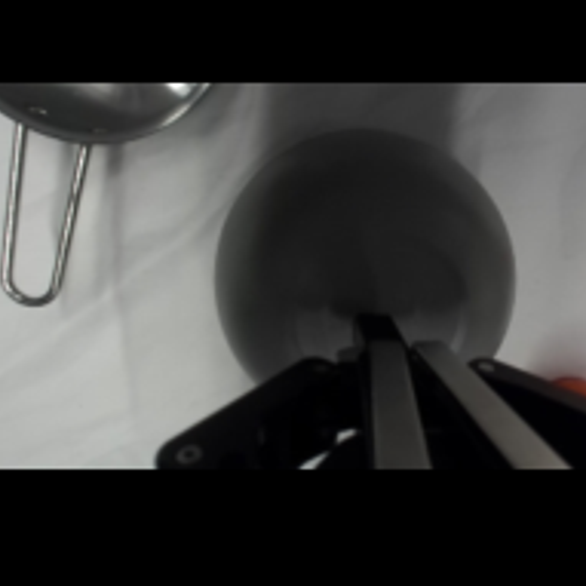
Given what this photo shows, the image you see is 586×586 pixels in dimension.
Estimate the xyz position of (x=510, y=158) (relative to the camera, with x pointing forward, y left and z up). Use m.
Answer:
(0.213, -0.128, 0.080)

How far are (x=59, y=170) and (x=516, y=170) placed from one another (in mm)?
267

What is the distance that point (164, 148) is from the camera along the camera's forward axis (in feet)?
0.69

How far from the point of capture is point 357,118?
207 mm

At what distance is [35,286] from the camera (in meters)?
0.23

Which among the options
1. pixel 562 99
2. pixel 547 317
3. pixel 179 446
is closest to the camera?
pixel 179 446

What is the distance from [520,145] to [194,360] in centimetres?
24.1

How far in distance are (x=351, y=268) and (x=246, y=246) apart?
1.97 inches

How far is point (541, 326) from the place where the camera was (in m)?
0.24

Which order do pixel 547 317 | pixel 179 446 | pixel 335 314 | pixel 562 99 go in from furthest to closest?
pixel 547 317 > pixel 562 99 > pixel 335 314 > pixel 179 446

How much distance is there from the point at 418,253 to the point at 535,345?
143mm

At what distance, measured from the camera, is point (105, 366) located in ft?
0.82

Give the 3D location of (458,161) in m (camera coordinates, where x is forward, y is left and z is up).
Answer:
(0.214, -0.098, 0.078)

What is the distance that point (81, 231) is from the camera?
22.5 cm

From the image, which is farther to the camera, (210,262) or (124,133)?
(210,262)

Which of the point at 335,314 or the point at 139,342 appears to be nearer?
the point at 335,314

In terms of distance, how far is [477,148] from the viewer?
21.2 cm

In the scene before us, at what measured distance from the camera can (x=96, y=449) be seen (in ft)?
0.88

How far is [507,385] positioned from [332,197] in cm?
10.2

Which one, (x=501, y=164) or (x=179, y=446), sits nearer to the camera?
(x=179, y=446)

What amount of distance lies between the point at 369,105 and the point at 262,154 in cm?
6.7

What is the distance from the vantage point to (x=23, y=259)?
0.753 ft

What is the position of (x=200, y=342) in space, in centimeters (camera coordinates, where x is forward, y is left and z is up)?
(24.6, 6.0, -3.2)
